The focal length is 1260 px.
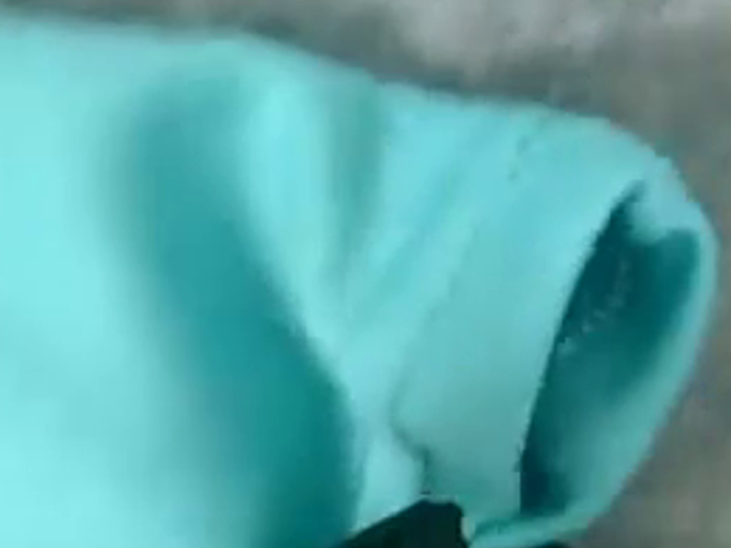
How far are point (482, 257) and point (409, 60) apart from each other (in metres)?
0.019

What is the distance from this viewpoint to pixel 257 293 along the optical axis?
12.1 centimetres

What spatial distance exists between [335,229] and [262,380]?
17 millimetres

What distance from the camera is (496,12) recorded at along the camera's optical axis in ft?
0.372

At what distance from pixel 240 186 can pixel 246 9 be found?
16 millimetres

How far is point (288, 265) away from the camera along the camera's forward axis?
11.9 centimetres

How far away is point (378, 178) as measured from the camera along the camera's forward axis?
0.115 m

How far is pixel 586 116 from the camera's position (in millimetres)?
115

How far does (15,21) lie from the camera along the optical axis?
0.117m

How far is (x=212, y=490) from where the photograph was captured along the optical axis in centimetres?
12.6

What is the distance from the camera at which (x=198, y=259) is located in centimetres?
11.9

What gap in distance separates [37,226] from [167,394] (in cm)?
1.9

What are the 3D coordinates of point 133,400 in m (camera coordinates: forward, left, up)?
(0.124, 0.022, -0.012)

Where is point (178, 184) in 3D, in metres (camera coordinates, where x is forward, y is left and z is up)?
(0.117, 0.016, 0.008)

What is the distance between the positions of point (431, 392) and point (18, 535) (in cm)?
4.3

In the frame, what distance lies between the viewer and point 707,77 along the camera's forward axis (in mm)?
112

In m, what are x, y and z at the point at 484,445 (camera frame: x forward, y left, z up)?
(0.119, -0.011, -0.016)
